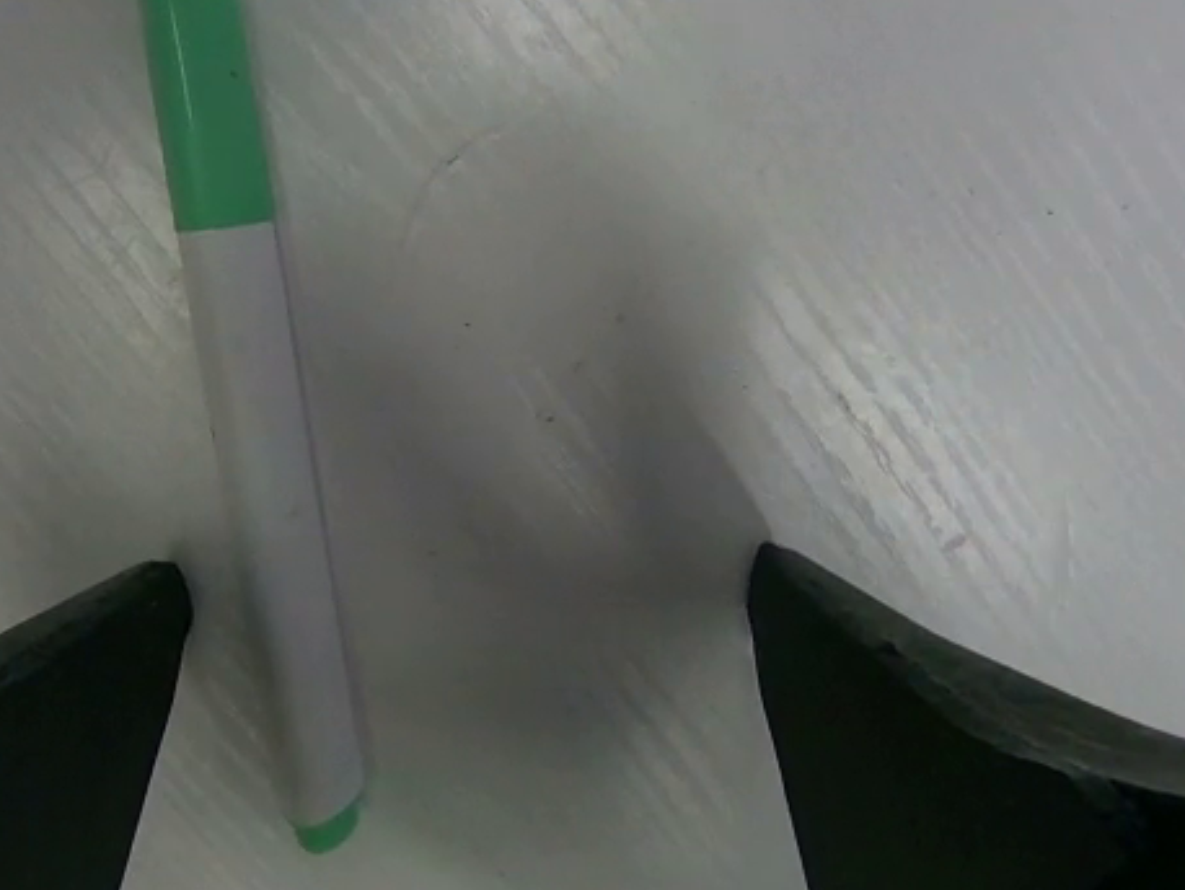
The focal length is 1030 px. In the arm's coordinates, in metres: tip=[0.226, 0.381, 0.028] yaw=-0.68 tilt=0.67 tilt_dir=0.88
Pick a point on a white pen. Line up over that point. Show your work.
White pen: pixel (283, 513)
Where the gripper would land: (463, 571)
Error right in the picture ≈ -0.026 m
Error up in the picture ≈ 0.010 m
Picture right, in the arm's axes = (cos(yaw), sin(yaw)) = (cos(-0.68), sin(-0.68)) = (0.778, -0.629)
Picture up, in the arm's axes = (-sin(yaw), cos(yaw)) = (0.629, 0.778)
Move = error right × picture right + error up × picture up = -0.026 × (0.778, -0.629) + 0.010 × (0.629, 0.778) = (-0.014, 0.024) m
Goal = tip + move = (0.226, 0.381) + (-0.014, 0.024) = (0.212, 0.405) m
Length of the move = √((-0.014)² + 0.024²) = 0.028 m
Lined up to begin with (within 0.02 m)? 0.028 ≥ 0.02, so no
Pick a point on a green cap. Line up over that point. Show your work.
Green cap: pixel (210, 99)
Where the gripper would land: (463, 571)
Error right in the picture ≈ -0.031 m
Error up in the picture ≈ 0.066 m
Picture right, in the arm's axes = (cos(yaw), sin(yaw)) = (cos(-0.68), sin(-0.68)) = (0.778, -0.629)
Picture up, in the arm's axes = (-sin(yaw), cos(yaw)) = (0.629, 0.778)
Move = error right × picture right + error up × picture up = -0.031 × (0.778, -0.629) + 0.066 × (0.629, 0.778) = (0.017, 0.071) m
Goal = tip + move = (0.226, 0.381) + (0.017, 0.071) = (0.243, 0.452) m
Length of the move = √(0.017² + 0.071²) = 0.073 m
Lined up to begin with (within 0.02 m)? 0.073 ≥ 0.02, so no
